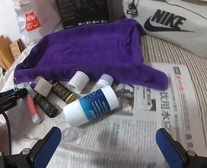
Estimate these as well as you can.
Prompt: i need the depth for the spot at pixel x=17, y=63
Measure in mm.
Response: 378 millimeters

Prompt: what is distance between the spot at pixel x=146, y=30 and the spot at pixel x=17, y=63
Measure in mm.
Response: 511 millimeters

Prompt: Depth-wise, the spot at pixel x=65, y=46 or the spot at pixel x=169, y=99: which comes first?
Response: The spot at pixel x=169, y=99

Prompt: Check if the spot at pixel x=146, y=30 is closer to camera than the spot at pixel x=79, y=157.
Response: No

Prompt: How far into the scene is the spot at pixel x=148, y=10, counting from the camera (mm)?
Response: 242 millimeters

Prompt: Tell me how far it is between the spot at pixel x=150, y=48 and the spot at pixel x=148, y=10. Measure in mm.
Response: 116 millimeters

